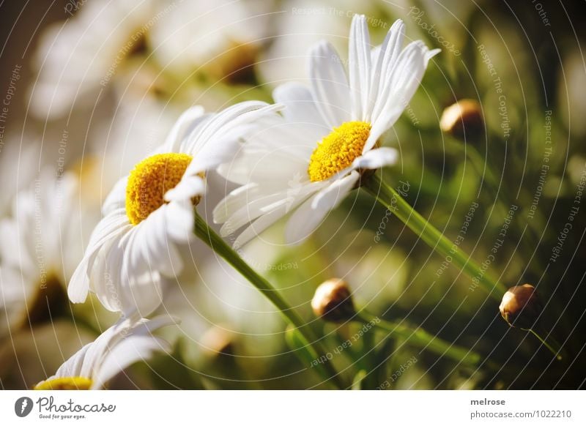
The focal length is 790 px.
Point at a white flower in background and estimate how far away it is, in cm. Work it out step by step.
Pixel: (321, 134)
Endpoints: (225, 235), (414, 42)
Apparent size = √((414 - 225)² + (235 - 42)²) = 270 px
Real size ≈ 4.6 cm
Depth = focal length × real size / apparent size = 790 × 4.6 / 270 = 13.5 cm
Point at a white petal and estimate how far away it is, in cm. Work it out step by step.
Pixel: (398, 89)
Endpoints: (365, 151), (421, 42)
Apparent size = √((421 - 365)² + (151 - 42)²) = 123 px
Real size ≈ 2.0 cm
Depth = focal length × real size / apparent size = 790 × 2.0 / 123 = 12.8 cm
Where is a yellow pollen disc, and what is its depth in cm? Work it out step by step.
Pixel: (153, 183)
Endpoints: (127, 214), (177, 154)
Apparent size = √((177 - 127)² + (214 - 154)²) = 78 px
Real size ≈ 1.3 cm
Depth = focal length × real size / apparent size = 790 × 1.3 / 78 = 13.2 cm
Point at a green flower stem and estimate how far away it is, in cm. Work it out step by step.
Pixel: (438, 241)
Endpoints: (368, 179), (559, 356)
Apparent size = √((559 - 368)² + (356 - 179)²) = 260 px
Real size ≈ 4.4 cm
Depth = focal length × real size / apparent size = 790 × 4.4 / 260 = 13.4 cm
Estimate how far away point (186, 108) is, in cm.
14.3
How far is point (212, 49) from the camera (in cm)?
14.3
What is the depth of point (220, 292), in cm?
14.3
